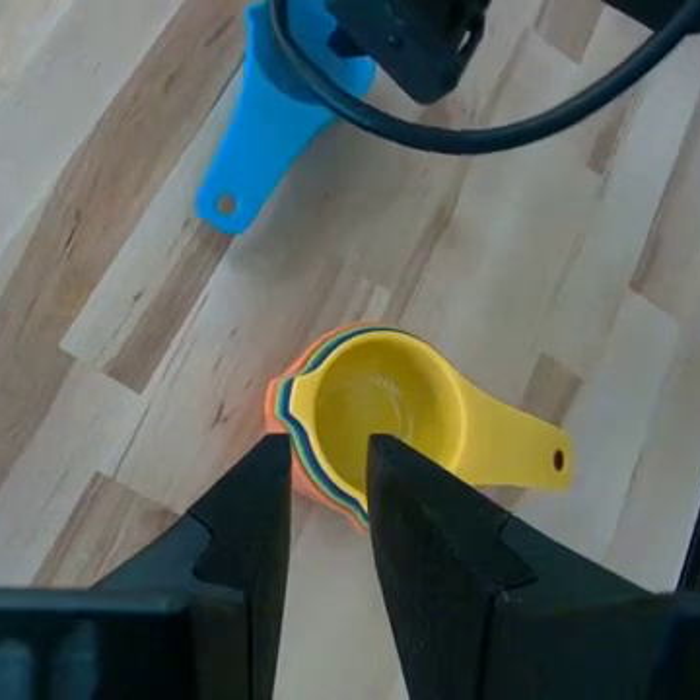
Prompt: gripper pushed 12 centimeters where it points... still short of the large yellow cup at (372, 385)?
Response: Yep.

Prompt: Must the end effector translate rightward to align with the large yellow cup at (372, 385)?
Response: Yep.

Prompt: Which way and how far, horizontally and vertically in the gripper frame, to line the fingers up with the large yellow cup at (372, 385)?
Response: Right by 3.1 centimeters, then down by 5.4 centimeters.

